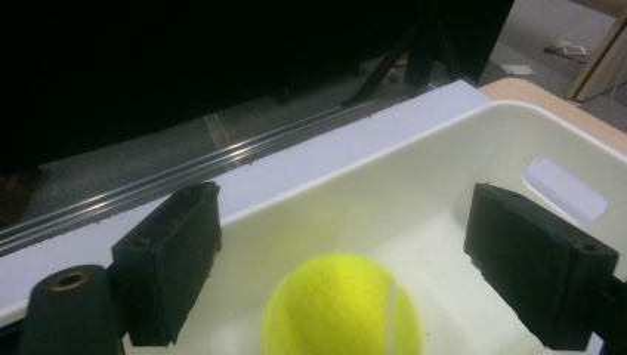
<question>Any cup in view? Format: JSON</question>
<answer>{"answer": false}</answer>
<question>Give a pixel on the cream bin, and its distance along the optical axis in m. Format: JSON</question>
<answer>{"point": [444, 184], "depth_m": 0.202}</answer>
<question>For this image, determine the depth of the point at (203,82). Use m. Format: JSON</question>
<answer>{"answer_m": 1.007}</answer>
